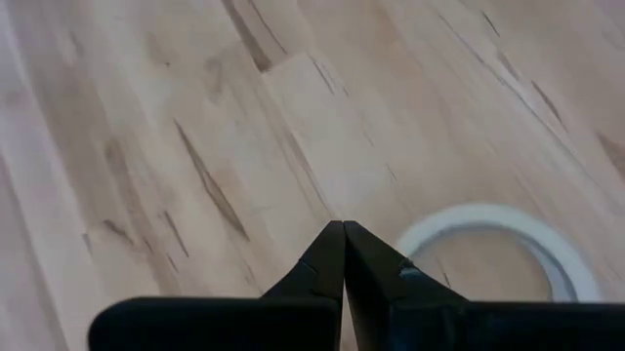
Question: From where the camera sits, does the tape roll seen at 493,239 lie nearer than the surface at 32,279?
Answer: Yes

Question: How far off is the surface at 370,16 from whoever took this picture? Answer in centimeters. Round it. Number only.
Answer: 20

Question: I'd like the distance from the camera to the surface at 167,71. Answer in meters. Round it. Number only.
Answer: 0.23

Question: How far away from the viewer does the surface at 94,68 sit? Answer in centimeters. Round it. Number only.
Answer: 24

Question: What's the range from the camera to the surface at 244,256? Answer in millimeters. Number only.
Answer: 204

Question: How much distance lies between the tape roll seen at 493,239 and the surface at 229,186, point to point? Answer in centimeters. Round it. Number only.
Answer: 16

